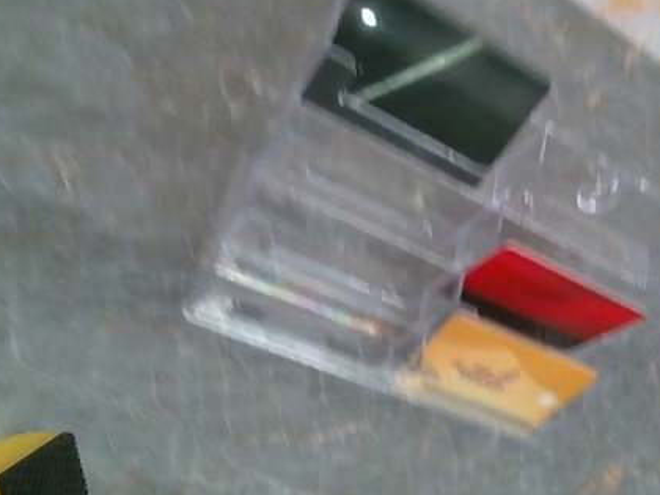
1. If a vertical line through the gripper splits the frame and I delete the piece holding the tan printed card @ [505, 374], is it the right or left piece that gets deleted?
right
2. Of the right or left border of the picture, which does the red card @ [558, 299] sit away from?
left
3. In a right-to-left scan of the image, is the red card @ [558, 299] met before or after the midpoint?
before
